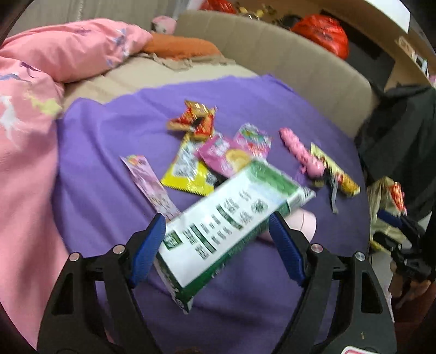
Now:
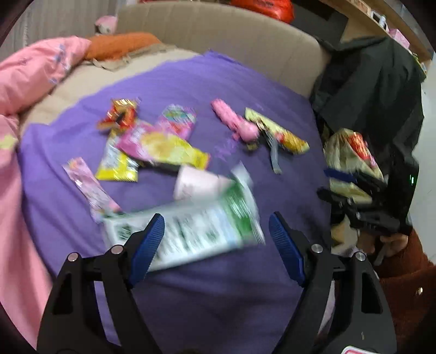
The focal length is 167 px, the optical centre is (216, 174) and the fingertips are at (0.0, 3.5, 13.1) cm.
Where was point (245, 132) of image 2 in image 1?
[314, 168]
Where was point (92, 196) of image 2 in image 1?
[161, 204]
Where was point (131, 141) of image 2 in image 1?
[215, 153]
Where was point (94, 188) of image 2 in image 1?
[163, 195]
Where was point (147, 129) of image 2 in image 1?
[230, 144]
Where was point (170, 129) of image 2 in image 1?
[248, 149]
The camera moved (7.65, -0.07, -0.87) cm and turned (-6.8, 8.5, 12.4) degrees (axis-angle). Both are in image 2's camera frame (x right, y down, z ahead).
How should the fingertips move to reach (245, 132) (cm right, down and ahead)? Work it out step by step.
Same point in image 1: (314, 168)
Lens distortion: too large to triangulate
Depth ≈ 30.4 cm
Right of the camera ≈ 5.6 cm
Down from the camera ≈ -7.8 cm
From the fingertips = (right, down, depth) - fingertips = (5.6, -7.8, 30.4) - (0.0, 3.5, 13.1) = (5.6, -11.3, 17.3) cm
Between the fingers? no
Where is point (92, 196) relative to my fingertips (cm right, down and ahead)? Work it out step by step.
Same point in image 1: (161, 204)
Lens distortion: too large to triangulate
Depth ≈ 15.8 cm
Right of the camera ≈ -14.8 cm
Down from the camera ≈ 2.7 cm
From the fingertips = (right, down, depth) - fingertips = (-14.8, 2.7, 15.8) - (0.0, 3.5, 13.1) = (-14.8, -0.8, 2.7) cm
Between the fingers? no
